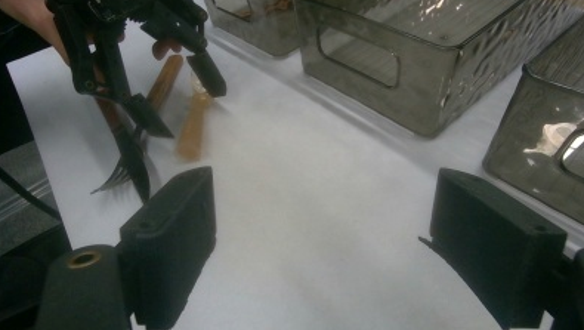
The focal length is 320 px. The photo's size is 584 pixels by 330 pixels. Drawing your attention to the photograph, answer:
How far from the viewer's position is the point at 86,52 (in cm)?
21.6

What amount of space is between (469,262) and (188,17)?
262 mm

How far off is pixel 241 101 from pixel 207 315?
0.192 meters

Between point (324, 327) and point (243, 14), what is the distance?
31.5 centimetres

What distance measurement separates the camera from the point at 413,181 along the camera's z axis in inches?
8.63

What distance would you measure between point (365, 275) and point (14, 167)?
1565 mm

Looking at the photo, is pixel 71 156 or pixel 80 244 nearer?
pixel 80 244

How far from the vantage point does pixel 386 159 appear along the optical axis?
0.235 meters

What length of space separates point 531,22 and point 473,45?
91 mm

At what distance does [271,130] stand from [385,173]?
0.101 metres

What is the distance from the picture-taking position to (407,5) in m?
0.375

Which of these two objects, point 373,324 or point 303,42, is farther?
point 303,42

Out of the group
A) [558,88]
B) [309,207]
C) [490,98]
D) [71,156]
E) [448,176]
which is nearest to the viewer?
[448,176]

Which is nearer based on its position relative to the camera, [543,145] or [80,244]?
[543,145]

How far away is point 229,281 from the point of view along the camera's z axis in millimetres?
191

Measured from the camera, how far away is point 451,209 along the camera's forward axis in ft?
0.295

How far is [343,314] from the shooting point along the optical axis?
17.0 centimetres

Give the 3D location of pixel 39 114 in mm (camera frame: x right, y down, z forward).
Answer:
(-269, -54, 340)

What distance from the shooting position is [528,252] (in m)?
0.067

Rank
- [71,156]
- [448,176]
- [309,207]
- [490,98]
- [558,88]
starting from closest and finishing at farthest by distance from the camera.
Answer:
[448,176], [558,88], [309,207], [490,98], [71,156]

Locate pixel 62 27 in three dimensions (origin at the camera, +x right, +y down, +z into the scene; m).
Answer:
(-0.150, -0.090, 0.208)

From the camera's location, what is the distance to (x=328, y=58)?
0.903ft

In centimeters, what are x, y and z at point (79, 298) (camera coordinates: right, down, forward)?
(-3.5, 2.2, 5.3)
